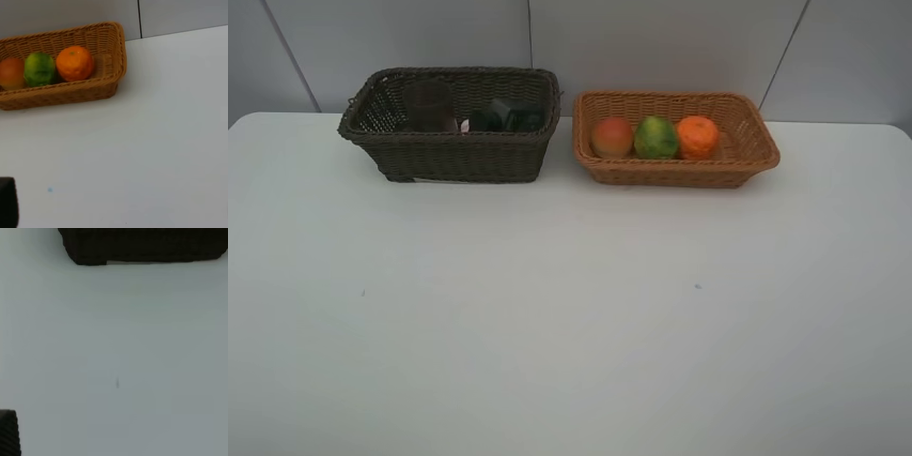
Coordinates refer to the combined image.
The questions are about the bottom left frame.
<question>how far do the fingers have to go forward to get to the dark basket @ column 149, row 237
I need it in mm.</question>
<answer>431</answer>
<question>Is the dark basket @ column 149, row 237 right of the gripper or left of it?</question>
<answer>right</answer>
